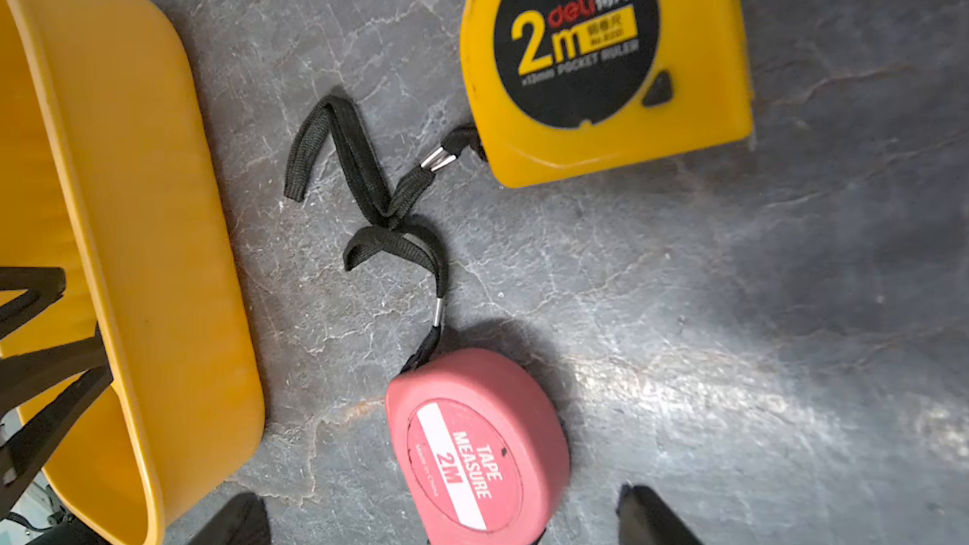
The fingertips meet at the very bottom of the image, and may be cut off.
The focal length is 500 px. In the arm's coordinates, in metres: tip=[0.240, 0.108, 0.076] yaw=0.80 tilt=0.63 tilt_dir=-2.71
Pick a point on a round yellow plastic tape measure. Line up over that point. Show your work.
Round yellow plastic tape measure: at (604, 26)
Spot straight below the gripper: (573, 375)
Offset right in the image: about 0.010 m
Offset up in the image: about 0.088 m
Image right, in the arm's axes = (cos(yaw), sin(yaw)) = (cos(0.80), sin(0.80)) = (0.697, 0.717)
Image up, in the arm's axes = (-sin(yaw), cos(yaw)) = (-0.717, 0.697)
Move = offset right * image right + offset up * image up = 0.010 * (0.697, 0.717) + 0.088 * (-0.717, 0.697) = (-0.056, 0.069) m
New position = tip + move = (0.240, 0.108) + (-0.056, 0.069) = (0.184, 0.177) m
Length of the move = sqrt((-0.056)^2 + 0.069^2) = 0.089 m
Lined up before moving (within 0.02 m)? 0.089 >= 0.02, so no
